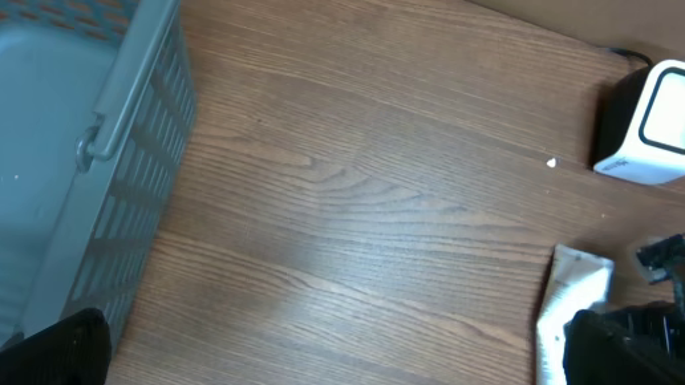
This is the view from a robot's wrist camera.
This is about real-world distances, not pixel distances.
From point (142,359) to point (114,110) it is 13.1in.
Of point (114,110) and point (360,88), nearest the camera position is point (114,110).
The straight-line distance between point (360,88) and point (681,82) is 13.7in.
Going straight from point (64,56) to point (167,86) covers 9.5in.
